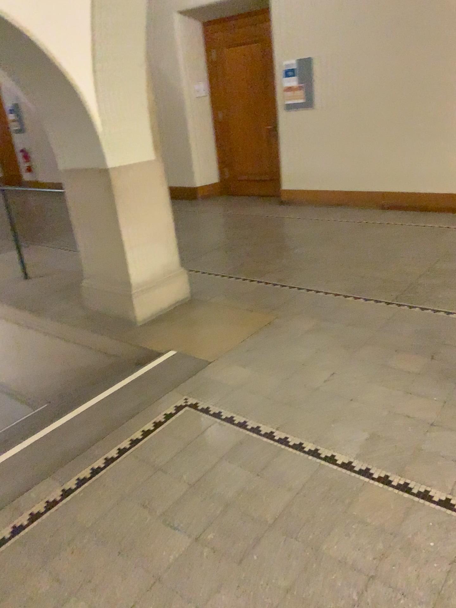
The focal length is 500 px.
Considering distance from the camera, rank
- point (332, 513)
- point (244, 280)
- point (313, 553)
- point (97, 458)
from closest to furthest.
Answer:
1. point (313, 553)
2. point (332, 513)
3. point (97, 458)
4. point (244, 280)

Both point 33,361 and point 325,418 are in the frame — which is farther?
point 33,361

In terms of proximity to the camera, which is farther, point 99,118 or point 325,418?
point 99,118

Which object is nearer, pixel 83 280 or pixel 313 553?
pixel 313 553

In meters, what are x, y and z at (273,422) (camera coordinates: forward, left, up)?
(2.50, -0.23, -0.62)

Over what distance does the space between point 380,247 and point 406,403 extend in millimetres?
2698

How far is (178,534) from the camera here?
1.91 m

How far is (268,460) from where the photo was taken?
7.36 feet

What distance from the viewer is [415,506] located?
1.91 meters

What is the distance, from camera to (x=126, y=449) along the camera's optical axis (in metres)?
2.42

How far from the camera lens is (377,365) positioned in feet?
9.43

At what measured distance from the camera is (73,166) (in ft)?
11.6

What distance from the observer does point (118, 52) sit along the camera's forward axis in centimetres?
322

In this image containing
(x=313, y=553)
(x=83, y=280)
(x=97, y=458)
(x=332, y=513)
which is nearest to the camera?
(x=313, y=553)

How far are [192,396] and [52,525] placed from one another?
99cm

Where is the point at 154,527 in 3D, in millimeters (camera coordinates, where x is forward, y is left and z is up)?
(1959, 282, -894)

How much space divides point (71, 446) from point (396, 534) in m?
1.53

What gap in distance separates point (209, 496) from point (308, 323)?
167 centimetres

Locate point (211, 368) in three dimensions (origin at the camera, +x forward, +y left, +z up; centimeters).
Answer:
(306, 9, -43)

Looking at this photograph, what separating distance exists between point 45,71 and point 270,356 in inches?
87.9

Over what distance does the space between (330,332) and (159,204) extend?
160cm

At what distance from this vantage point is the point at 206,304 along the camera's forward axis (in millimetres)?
4008

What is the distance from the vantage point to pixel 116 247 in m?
3.62
